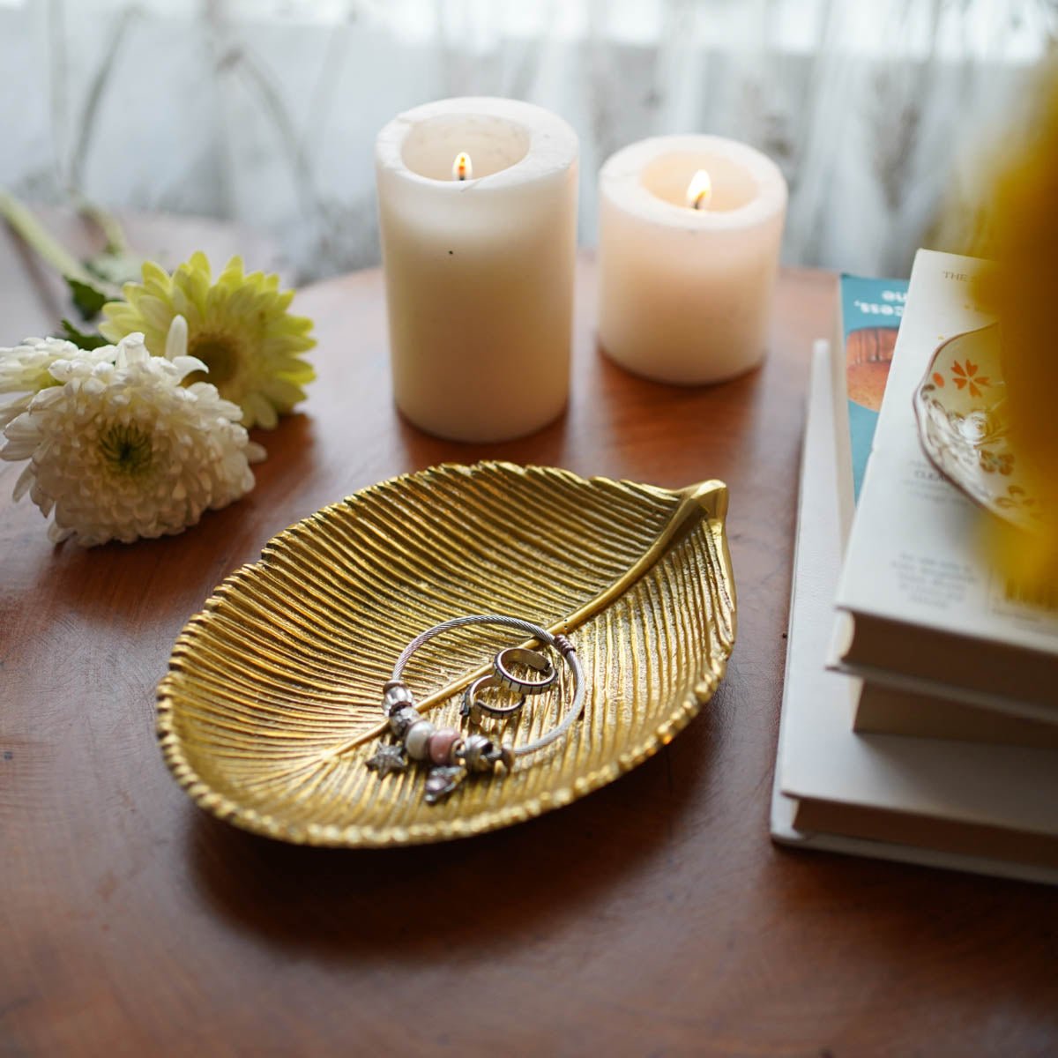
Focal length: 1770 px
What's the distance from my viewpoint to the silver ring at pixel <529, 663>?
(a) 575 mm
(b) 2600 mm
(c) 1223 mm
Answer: (a) 575 mm
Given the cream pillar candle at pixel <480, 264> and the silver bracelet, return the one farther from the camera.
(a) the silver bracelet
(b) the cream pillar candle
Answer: (b) the cream pillar candle
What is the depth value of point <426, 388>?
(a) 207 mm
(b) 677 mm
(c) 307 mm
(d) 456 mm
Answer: (b) 677 mm
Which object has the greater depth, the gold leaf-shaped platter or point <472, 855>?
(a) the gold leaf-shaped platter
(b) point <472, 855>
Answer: (a) the gold leaf-shaped platter
